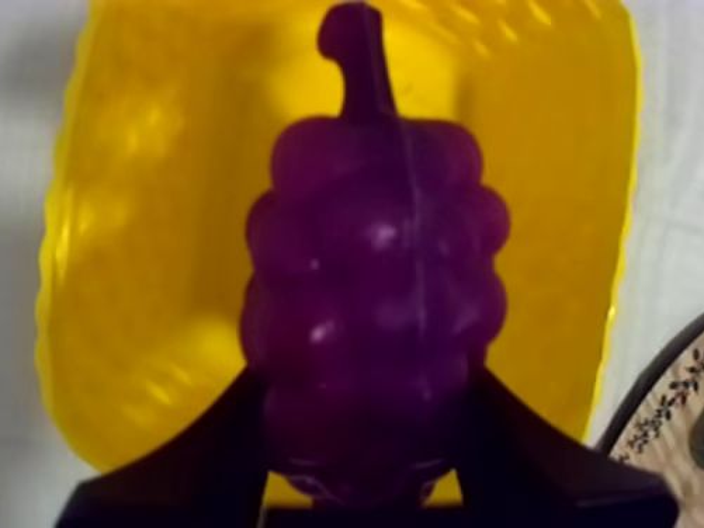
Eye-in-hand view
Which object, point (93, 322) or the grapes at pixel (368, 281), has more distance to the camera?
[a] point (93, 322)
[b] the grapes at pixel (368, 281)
a
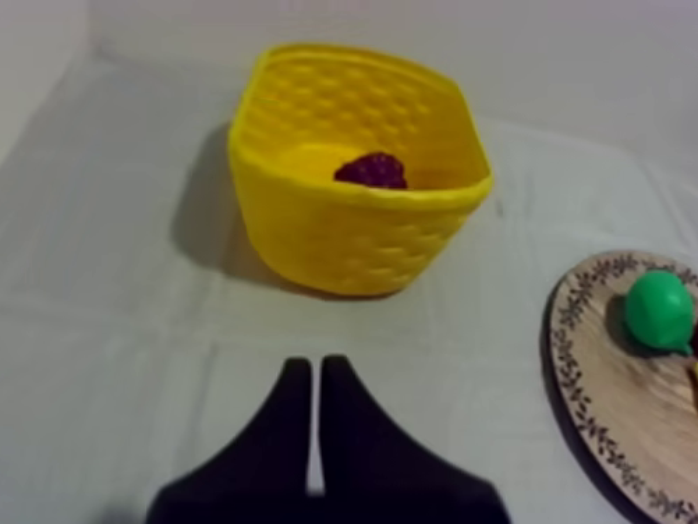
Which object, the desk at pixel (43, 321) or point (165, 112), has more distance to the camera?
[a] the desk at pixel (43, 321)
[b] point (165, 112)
b
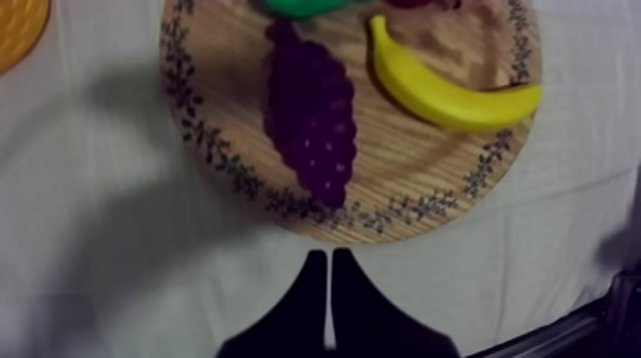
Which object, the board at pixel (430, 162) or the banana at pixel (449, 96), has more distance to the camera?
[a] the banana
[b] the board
b
